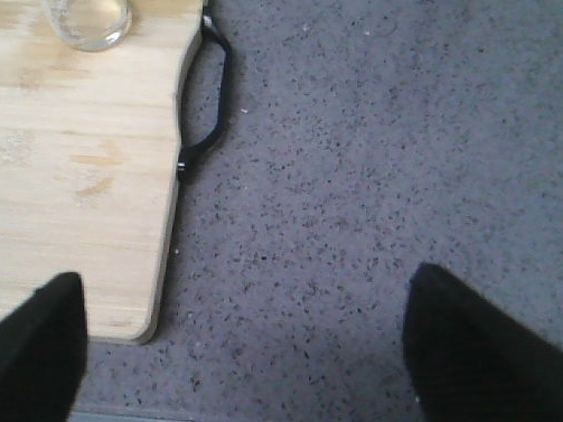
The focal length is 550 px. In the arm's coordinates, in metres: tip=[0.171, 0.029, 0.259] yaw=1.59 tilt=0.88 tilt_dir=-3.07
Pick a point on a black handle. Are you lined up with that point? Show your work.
Black handle: pixel (189, 153)
Where the gripper would land if lowered vertically: (279, 394)
Offset right in the image: about -0.041 m
Offset up in the image: about 0.116 m
Image right, in the arm's axes = (cos(yaw), sin(yaw)) = (cos(1.59), sin(1.59)) = (-0.019, 1.000)
Image up, in the arm's axes = (-sin(yaw), cos(yaw)) = (-1.000, -0.019)
Move = offset right * image right + offset up * image up = -0.041 * (-0.019, 1.000) + 0.116 * (-1.000, -0.019) = (-0.115, -0.043) m
Target = tip + move = (0.171, 0.029) + (-0.115, -0.043) = (0.056, -0.014) m
Distance to move = sqrt((-0.115)^2 + (-0.043)^2) = 0.123 m
Lined up (within 0.02 m)? 0.123 >= 0.02, so no
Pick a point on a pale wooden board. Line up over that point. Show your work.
Pale wooden board: pixel (36, 147)
Where the gripper would land if lowered vertically: (279, 394)
Offset right in the image: about -0.118 m
Offset up in the image: about 0.119 m
Image right, in the arm's axes = (cos(yaw), sin(yaw)) = (cos(1.59), sin(1.59)) = (-0.019, 1.000)
Image up, in the arm's axes = (-sin(yaw), cos(yaw)) = (-1.000, -0.019)
Move = offset right * image right + offset up * image up = -0.118 * (-0.019, 1.000) + 0.119 * (-1.000, -0.019) = (-0.117, -0.120) m
Target = tip + move = (0.171, 0.029) + (-0.117, -0.120) = (0.054, -0.091) m
Distance to move = sqrt((-0.117)^2 + (-0.120)^2) = 0.168 m
Lined up before moving (within 0.02 m)? 0.168 >= 0.02, so no
